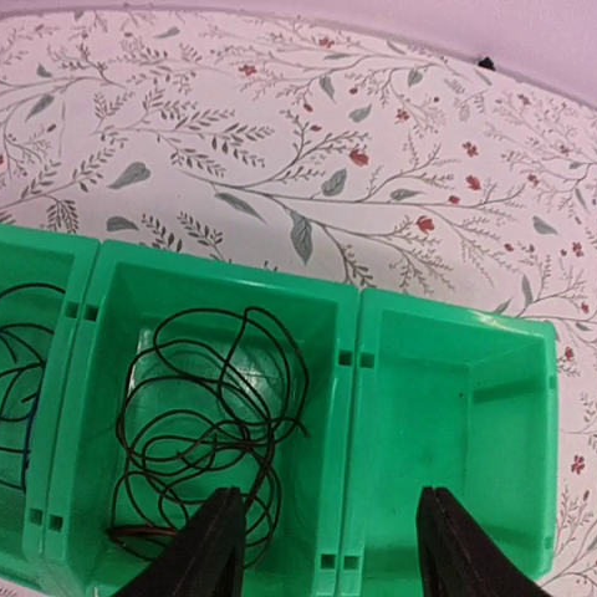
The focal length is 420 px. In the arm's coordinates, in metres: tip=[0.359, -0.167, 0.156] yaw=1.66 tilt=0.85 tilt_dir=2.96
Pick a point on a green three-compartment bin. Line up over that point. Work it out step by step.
Green three-compartment bin: at (435, 394)
Going straight down, the gripper lands at: (260, 472)
Offset right in the image ~ 0.115 m
Offset up in the image ~ 0.048 m
Image right, in the arm's axes = (cos(yaw), sin(yaw)) = (cos(1.66), sin(1.66)) = (-0.089, 0.996)
Image up, in the arm's axes = (-sin(yaw), cos(yaw)) = (-0.996, -0.089)
Move = offset right * image right + offset up * image up = 0.115 * (-0.089, 0.996) + 0.048 * (-0.996, -0.089) = (-0.058, 0.110) m
Goal = tip + move = (0.359, -0.167) + (-0.058, 0.110) = (0.301, -0.057) m
Length of the move = sqrt((-0.058)**2 + 0.110**2) = 0.124 m
Lined up to begin with (within 0.02 m)? 0.124 >= 0.02, so no
